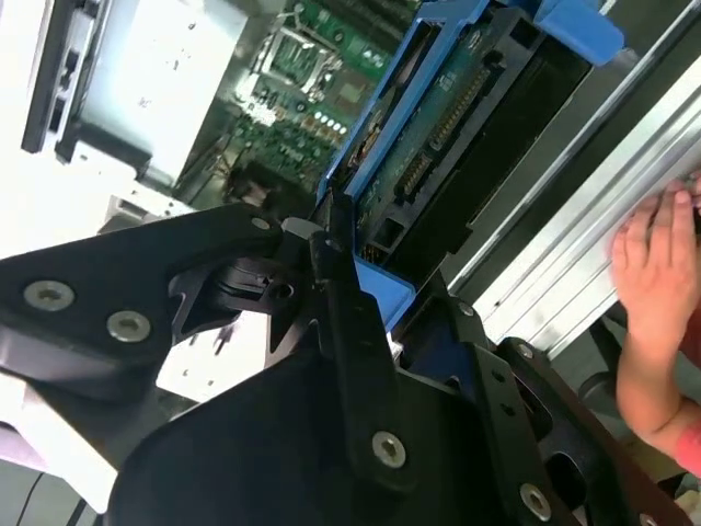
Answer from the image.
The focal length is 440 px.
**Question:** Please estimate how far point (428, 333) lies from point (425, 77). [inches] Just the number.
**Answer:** 3.2

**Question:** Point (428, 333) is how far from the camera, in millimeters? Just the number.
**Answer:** 128

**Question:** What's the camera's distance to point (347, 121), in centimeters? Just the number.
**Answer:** 44.6

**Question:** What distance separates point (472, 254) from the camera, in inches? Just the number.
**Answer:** 14.0

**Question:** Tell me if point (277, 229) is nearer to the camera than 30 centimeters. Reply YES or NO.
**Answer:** YES

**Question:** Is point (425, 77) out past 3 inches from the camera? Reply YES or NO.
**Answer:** YES

